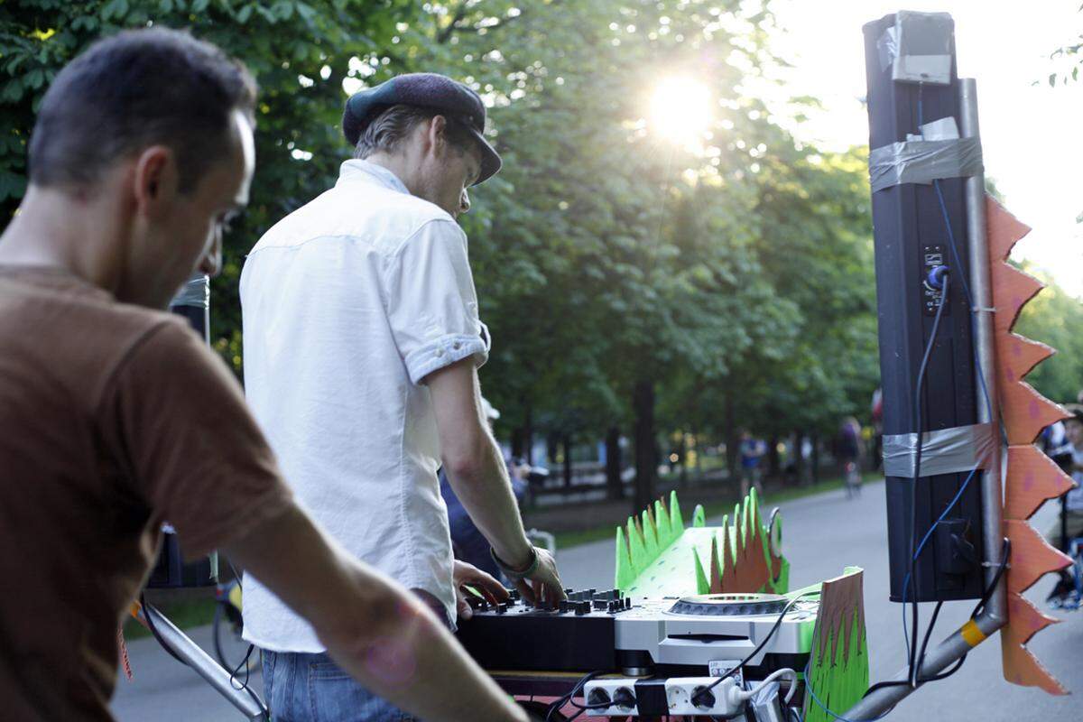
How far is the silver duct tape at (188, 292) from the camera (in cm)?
406.2
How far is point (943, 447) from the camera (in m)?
3.24
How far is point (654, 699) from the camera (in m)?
2.69
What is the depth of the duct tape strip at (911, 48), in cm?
327.3
